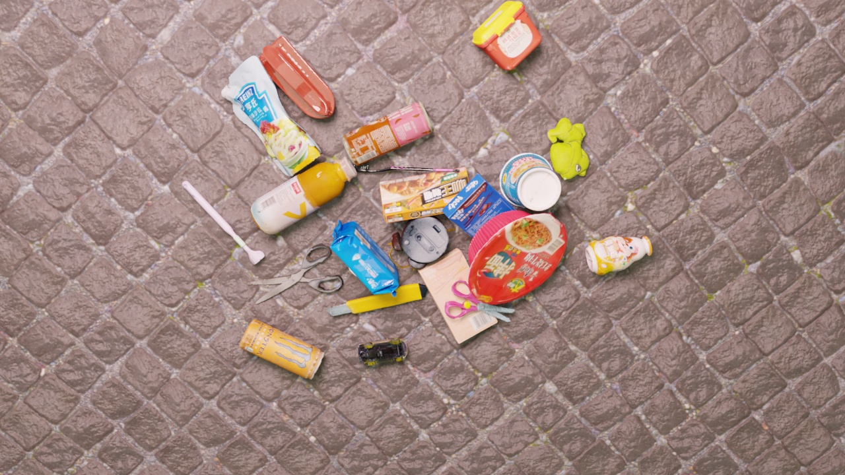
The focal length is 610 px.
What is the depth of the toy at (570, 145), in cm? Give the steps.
Edges: (563, 117), (571, 178)
Physical size parallel to the image plane ≈ 10.6 cm
Apparent size = sqrt((571 - 563)^2 + (178 - 117)^2) = 62 px
Distance from the camera = focal length * physical size / apparent size = 610 * 10.6 / 62 = 104.3 cm
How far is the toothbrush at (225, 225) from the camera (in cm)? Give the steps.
Edges: (182, 182), (260, 260)
Physical size parallel to the image plane ≈ 19.6 cm
Apparent size = sqrt((260 - 182)^2 + (260 - 182)^2) = 110 px
Distance from the camera = focal length * physical size / apparent size = 610 * 19.6 / 110 = 108.7 cm
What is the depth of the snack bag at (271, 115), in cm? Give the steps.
Edges: (235, 69), (302, 169)
Physical size parallel to the image plane ≈ 20.0 cm
Apparent size = sqrt((302 - 235)^2 + (169 - 69)^2) = 120 px
Distance from the camera = focal length * physical size / apparent size = 610 * 20.0 / 120 = 101.7 cm
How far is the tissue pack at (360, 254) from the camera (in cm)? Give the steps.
Edges: (334, 228), (395, 294)
Physical size parallel to the image plane ≈ 15.6 cm
Apparent size = sqrt((395 - 334)^2 + (294 - 228)^2) = 90 px
Distance from the camera = focal length * physical size / apparent size = 610 * 15.6 / 90 = 105.7 cm
